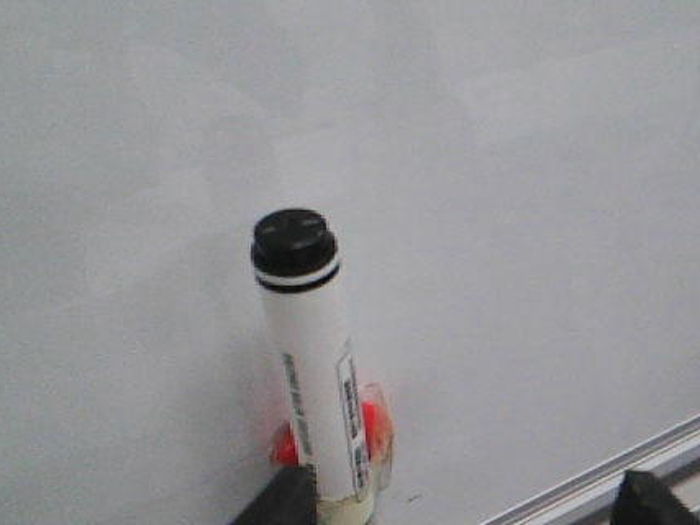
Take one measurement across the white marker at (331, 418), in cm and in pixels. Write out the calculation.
Physical size: about 1.4 cm
Edges: (291, 425), (361, 414)
Apparent size = sqrt((361 - 291)^2 + (425 - 414)^2) = 71 px
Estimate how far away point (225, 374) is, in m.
0.180
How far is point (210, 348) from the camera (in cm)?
17.4
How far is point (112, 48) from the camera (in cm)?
13.2
